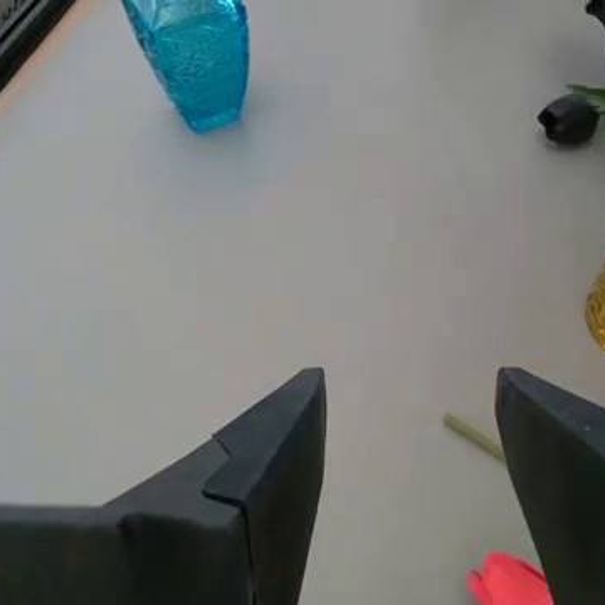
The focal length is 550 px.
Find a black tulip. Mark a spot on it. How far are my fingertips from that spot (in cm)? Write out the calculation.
Where the fingertips would meet: pixel (413, 403), depth ≈ 11.0 cm
Black tulip: pixel (568, 118), depth ≈ 41.8 cm
Ahead = object depth - fingertip depth = 41.8 - 11.0 = 30.8 cm
Right of the fingertips ≈ 14.9 cm
Down from the fingertips ≈ -16.6 cm
Straight-line distance = sqrt(ahead^2 + right^2 + down^2) = sqrt(30.8^2 + 14.9^2 + (-16.6)^2) = 38.0 cm
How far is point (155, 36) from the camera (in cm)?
35.2
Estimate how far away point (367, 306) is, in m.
0.344
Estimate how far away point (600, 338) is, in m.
0.331
